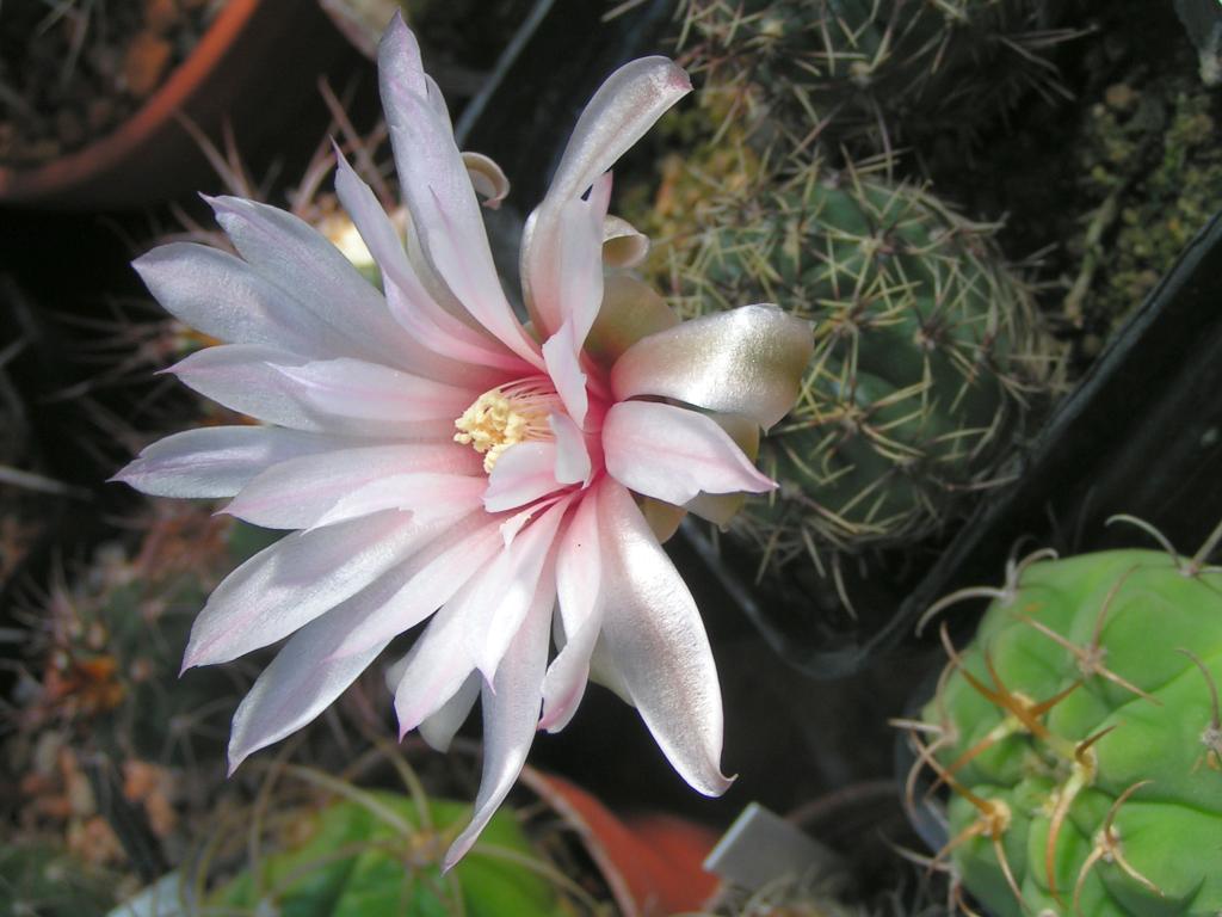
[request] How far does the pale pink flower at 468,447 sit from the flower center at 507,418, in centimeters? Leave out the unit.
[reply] 0.7
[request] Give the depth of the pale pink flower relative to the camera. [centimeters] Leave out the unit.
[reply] 14.6
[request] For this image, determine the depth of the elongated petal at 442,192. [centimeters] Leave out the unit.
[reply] 13.0
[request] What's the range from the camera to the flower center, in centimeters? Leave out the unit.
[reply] 14.1
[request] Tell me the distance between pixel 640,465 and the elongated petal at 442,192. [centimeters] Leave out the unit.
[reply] 2.6
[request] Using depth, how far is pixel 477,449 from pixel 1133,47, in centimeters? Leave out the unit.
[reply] 8.5
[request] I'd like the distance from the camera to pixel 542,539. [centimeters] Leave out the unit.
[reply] 13.4
